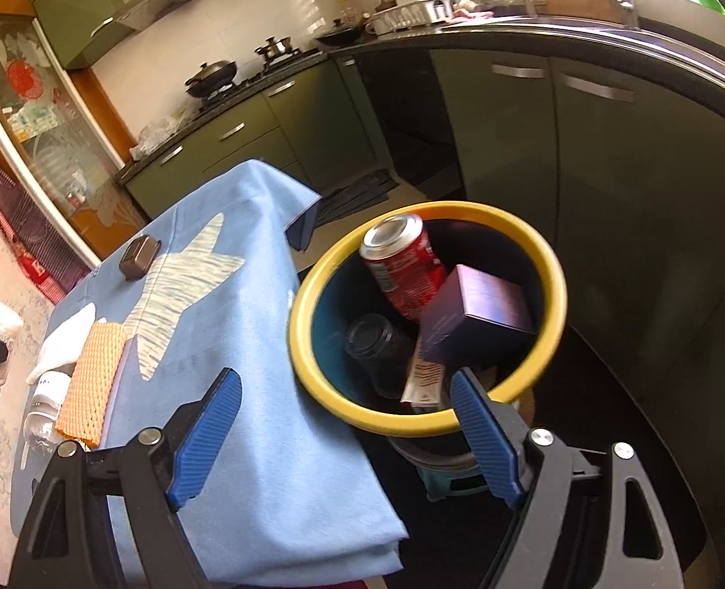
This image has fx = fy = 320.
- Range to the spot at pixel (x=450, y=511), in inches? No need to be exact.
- roughly 24in
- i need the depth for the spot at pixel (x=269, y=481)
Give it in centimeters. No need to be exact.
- roughly 14cm
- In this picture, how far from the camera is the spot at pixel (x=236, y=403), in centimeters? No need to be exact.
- roughly 11cm
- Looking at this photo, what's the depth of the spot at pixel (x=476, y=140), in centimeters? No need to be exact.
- roughly 72cm
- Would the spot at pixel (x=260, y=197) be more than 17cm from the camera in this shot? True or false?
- true
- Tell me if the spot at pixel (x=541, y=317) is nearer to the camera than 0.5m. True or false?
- true
